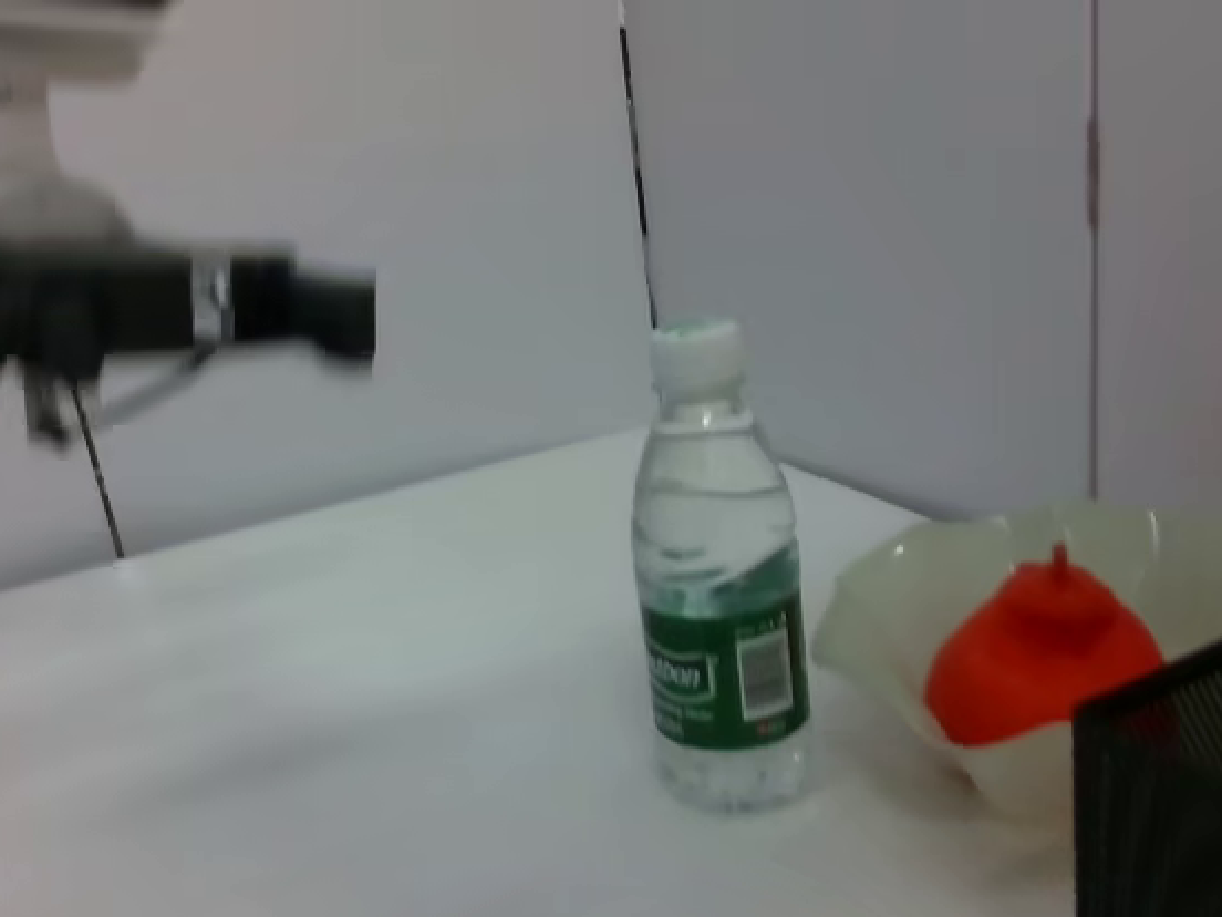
Question: The white cap at pixel <698, 359> is how far from the camera in inches? Just the number.
Answer: 17.7

Question: The bottle at pixel <711, 526> is how far from the camera in inches? Just the number.
Answer: 18.2

Question: What's the bottle at pixel <711, 526>'s width in inches? Just the number.
Answer: 2.2

Question: Can you estimate how wide the white cap at pixel <698, 359> actually is in inches? Just the number.
Answer: 1.2

Question: What does the bottle at pixel <711, 526> measure lengthwise in inches? Just the number.
Answer: 7.0

Question: Between the bottle at pixel <711, 526> and the white cap at pixel <698, 359>, how far is it in inches? Just the number.
Answer: 2.3

